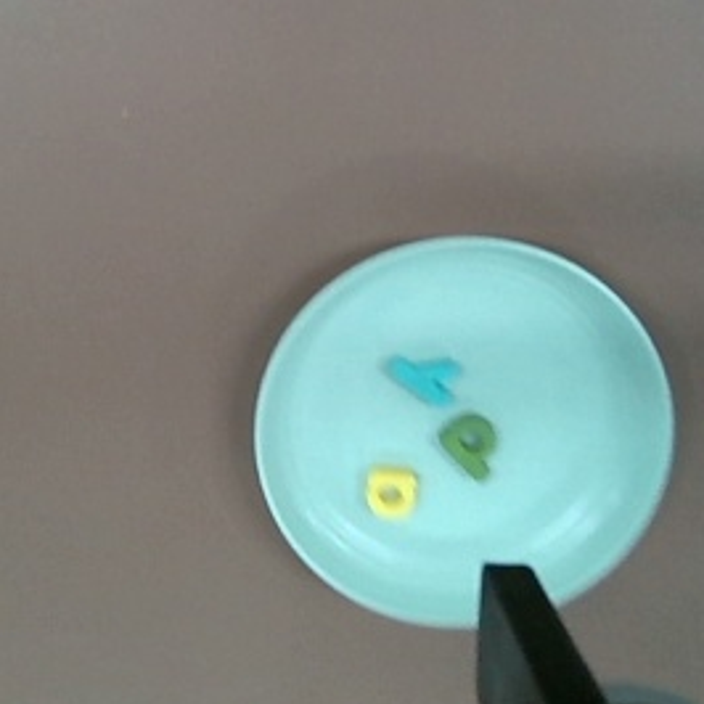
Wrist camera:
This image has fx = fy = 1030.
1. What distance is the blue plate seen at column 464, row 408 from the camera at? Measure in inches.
The camera sees the blue plate seen at column 464, row 408 at a depth of 20.0 in.
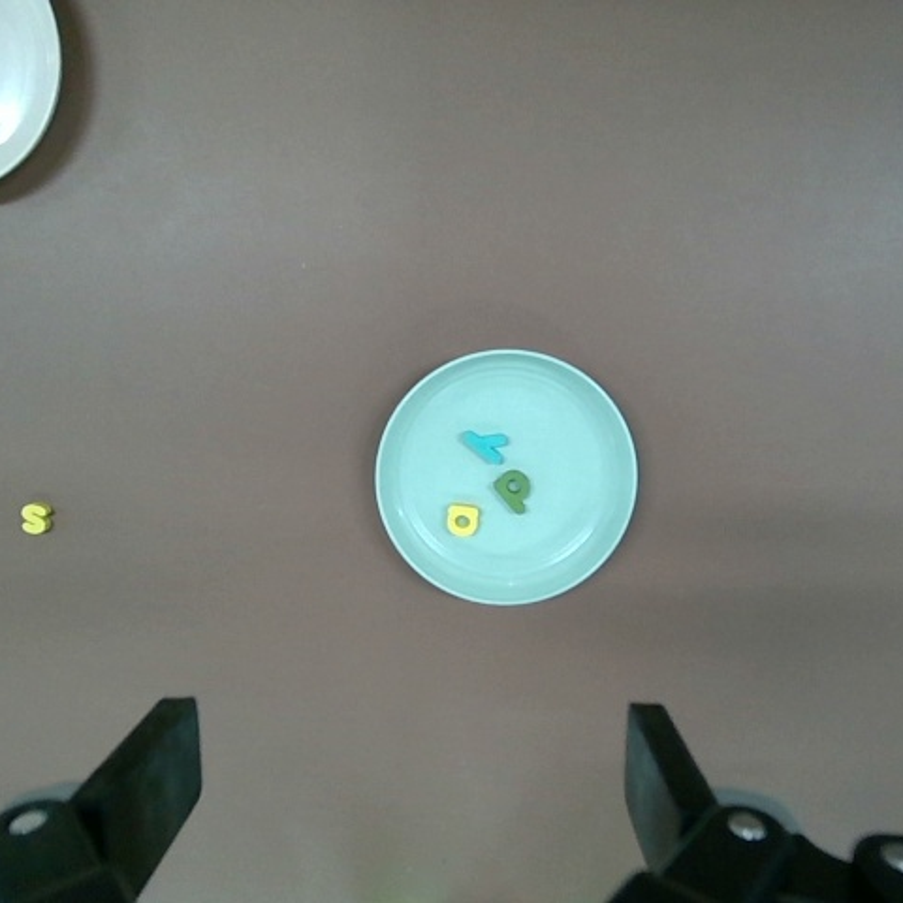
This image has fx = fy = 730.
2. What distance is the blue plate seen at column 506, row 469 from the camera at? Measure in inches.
The camera sees the blue plate seen at column 506, row 469 at a depth of 22.5 in.
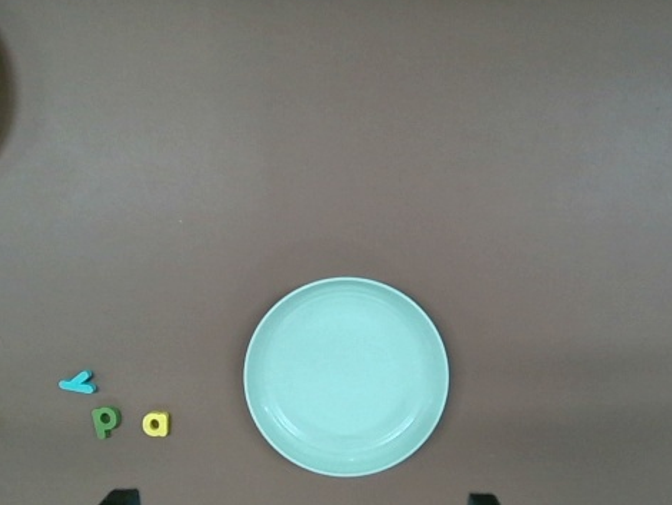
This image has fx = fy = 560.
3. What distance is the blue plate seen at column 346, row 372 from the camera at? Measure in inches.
The camera sees the blue plate seen at column 346, row 372 at a depth of 21.9 in.
